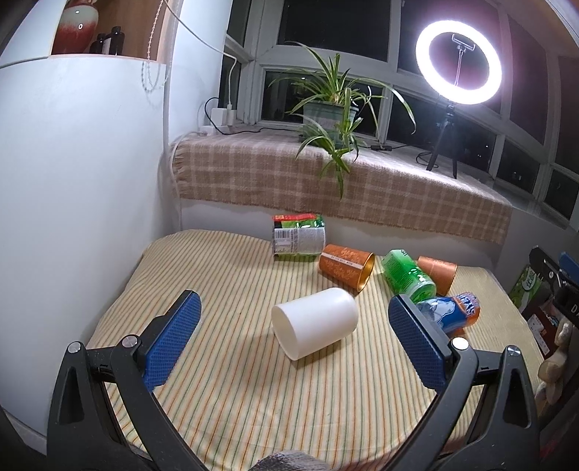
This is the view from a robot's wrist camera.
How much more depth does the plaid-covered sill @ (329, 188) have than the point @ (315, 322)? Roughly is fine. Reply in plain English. Around 9in, I think.
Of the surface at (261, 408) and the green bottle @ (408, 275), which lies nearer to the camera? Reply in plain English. The surface at (261, 408) is closest.
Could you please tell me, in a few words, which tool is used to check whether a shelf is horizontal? A spirit level
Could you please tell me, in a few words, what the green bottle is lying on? A striped cloth
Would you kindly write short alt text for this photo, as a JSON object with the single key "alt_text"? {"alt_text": "Gripper fingers with blue pads in front of several containers on a striped surface, near dark windows."}
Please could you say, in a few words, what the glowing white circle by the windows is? A ring light
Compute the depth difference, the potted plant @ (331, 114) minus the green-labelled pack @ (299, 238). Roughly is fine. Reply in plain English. 3in behind.
